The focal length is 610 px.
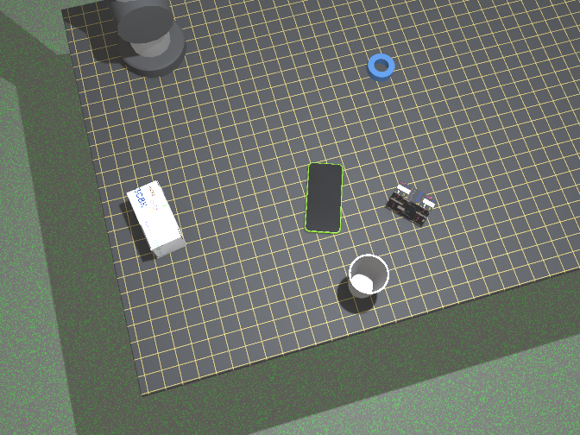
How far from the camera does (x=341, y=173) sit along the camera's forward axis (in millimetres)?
1259

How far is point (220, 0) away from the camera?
4.557 feet

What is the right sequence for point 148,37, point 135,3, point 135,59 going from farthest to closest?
point 135,59, point 148,37, point 135,3

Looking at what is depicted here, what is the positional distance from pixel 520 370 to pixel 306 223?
3.381ft

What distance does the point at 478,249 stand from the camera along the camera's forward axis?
1.225 meters

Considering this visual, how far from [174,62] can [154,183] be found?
0.296 m

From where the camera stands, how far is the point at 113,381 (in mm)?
1832

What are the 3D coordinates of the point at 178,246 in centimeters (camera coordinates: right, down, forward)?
(-21.9, 5.7, 119.5)

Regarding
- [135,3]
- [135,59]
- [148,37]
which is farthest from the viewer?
[135,59]

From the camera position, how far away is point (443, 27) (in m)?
1.379

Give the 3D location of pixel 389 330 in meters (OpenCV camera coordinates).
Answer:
(0.309, 0.349, 1.893)

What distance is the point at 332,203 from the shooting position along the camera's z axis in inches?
48.79

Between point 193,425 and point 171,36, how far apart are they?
111.3 centimetres

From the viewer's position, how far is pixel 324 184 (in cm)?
125.1

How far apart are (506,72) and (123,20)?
815 millimetres

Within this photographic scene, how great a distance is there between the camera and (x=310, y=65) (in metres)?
1.343

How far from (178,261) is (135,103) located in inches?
14.37

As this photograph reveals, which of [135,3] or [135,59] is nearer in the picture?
[135,3]

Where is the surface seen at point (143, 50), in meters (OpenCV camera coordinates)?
(-0.306, -0.350, 1.279)

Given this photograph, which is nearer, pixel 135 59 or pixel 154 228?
pixel 154 228

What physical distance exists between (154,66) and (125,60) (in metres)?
0.065

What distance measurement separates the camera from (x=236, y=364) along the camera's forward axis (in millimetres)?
1148
